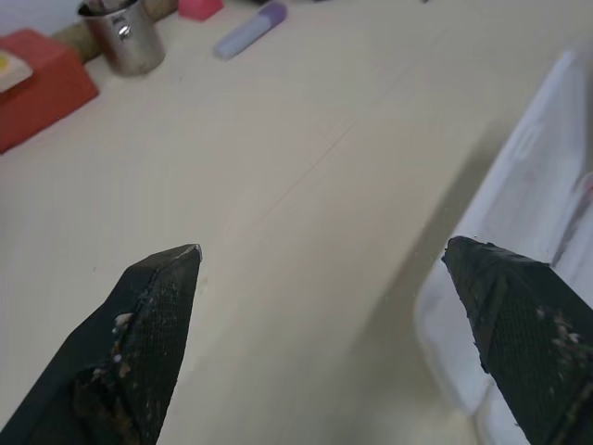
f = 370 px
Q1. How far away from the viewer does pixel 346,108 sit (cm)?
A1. 34.8 cm

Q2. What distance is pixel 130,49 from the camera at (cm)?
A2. 41.7 cm

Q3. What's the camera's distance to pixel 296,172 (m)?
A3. 0.305 m

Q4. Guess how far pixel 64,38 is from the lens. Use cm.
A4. 44.4 cm

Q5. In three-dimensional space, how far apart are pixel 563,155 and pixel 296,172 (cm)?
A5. 18.4 cm

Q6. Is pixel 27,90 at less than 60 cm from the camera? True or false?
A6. True

